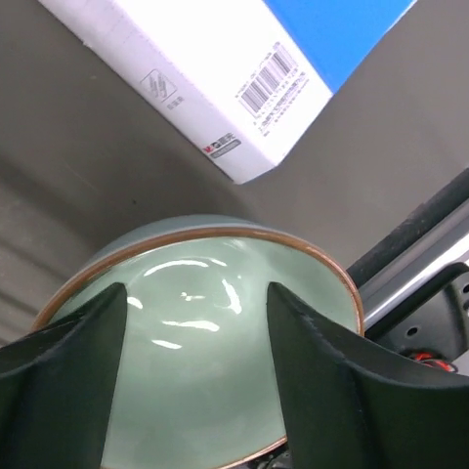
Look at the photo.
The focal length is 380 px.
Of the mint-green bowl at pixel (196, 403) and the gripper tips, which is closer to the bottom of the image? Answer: the mint-green bowl at pixel (196, 403)
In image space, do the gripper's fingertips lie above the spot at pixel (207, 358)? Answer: yes
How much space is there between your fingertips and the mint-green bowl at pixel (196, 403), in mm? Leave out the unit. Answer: 55
